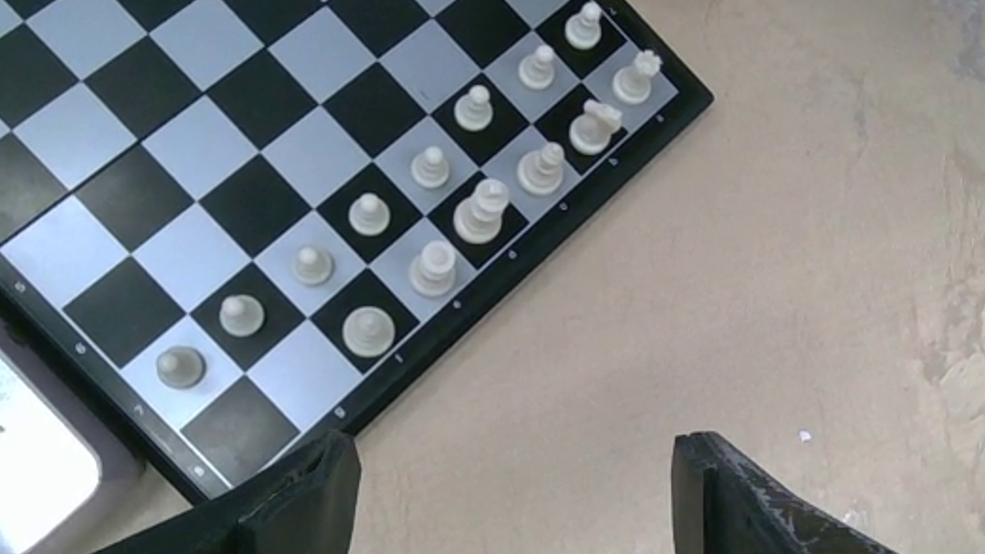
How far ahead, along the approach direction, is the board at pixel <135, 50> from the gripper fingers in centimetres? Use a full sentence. The remaining forward travel before the fingers are even with the board at pixel <135, 50> is 21.2 centimeters.
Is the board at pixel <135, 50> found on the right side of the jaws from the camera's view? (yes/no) no
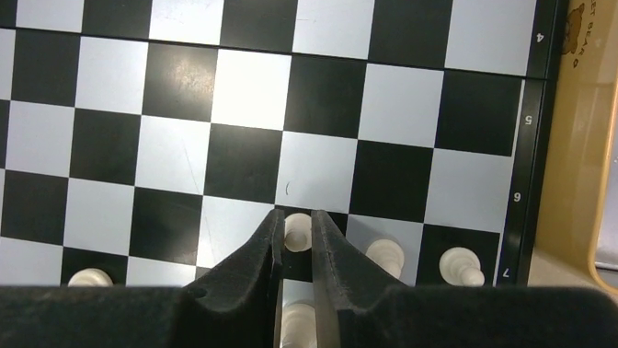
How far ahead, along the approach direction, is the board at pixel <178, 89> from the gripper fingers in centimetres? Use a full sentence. The remaining forward travel before the fingers are even with the board is 5.5 centimeters.
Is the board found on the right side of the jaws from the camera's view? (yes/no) no
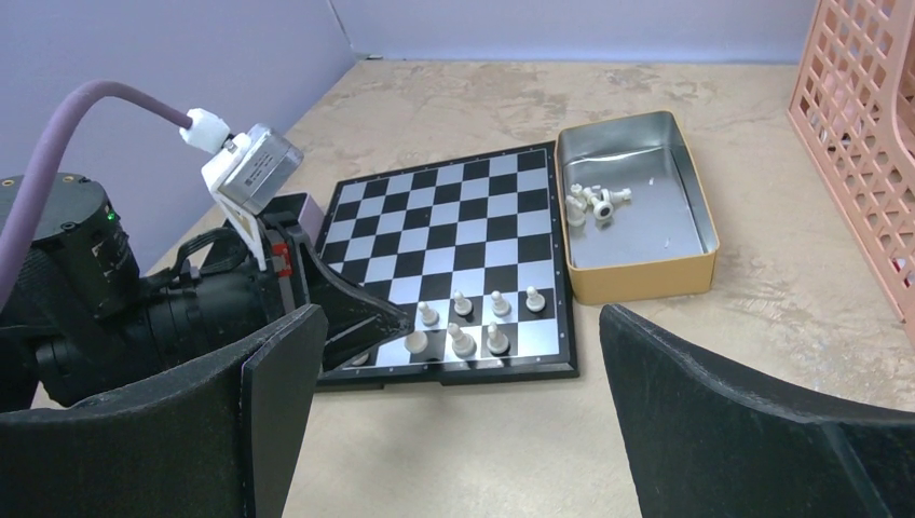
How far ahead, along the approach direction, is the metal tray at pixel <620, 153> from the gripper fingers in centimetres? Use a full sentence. The remaining forward travel before the fingers are even with the metal tray is 32.6 centimeters.
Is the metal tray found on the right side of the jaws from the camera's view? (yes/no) yes
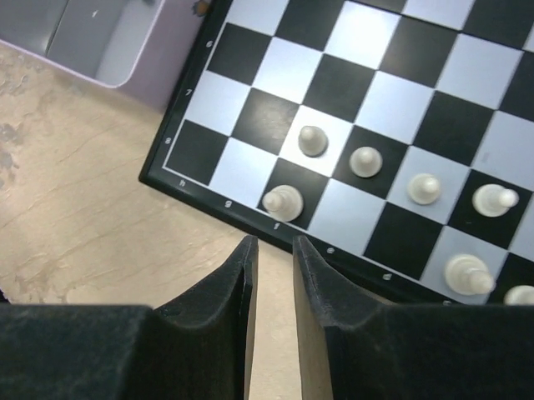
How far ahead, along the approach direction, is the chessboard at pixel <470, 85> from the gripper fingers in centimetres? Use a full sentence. The remaining forward travel before the fingers are even with the chessboard is 8.1 centimeters.
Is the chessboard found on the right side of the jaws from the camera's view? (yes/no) yes
